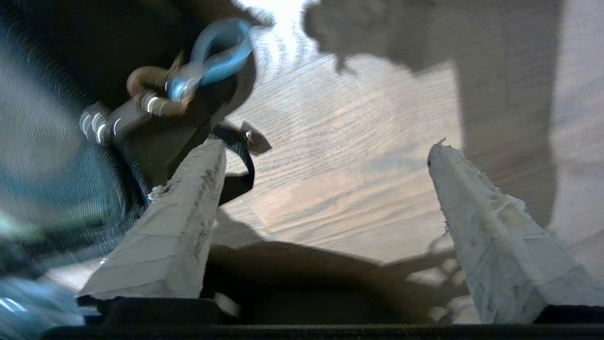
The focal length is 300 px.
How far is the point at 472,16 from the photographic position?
0.849 feet

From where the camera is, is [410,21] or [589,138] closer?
[410,21]

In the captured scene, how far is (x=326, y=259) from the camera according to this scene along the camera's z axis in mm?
493

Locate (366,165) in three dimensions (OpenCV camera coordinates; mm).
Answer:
(77, -8, 367)

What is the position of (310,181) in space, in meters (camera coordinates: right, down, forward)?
(0.009, 0.012, 0.386)

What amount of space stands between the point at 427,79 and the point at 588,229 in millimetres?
349

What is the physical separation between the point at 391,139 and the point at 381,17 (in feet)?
0.422

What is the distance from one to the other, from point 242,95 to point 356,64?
0.390ft

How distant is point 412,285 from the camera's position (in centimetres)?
53.3

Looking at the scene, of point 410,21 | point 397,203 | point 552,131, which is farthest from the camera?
point 397,203

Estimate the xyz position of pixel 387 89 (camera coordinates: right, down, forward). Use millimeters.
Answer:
(85, -82, 305)

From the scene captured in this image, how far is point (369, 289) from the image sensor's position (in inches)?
21.40

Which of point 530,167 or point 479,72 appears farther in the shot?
point 530,167

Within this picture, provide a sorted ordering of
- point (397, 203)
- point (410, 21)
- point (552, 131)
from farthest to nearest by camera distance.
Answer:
point (397, 203) → point (552, 131) → point (410, 21)

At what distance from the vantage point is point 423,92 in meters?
0.305

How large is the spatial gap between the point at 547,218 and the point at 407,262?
199 mm

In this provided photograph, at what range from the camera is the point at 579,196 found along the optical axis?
38.2 centimetres

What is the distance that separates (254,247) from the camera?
1.578ft

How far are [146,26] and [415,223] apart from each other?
393 mm

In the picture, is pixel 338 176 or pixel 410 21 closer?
pixel 410 21

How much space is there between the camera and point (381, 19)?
0.264 metres

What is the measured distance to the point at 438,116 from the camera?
321mm
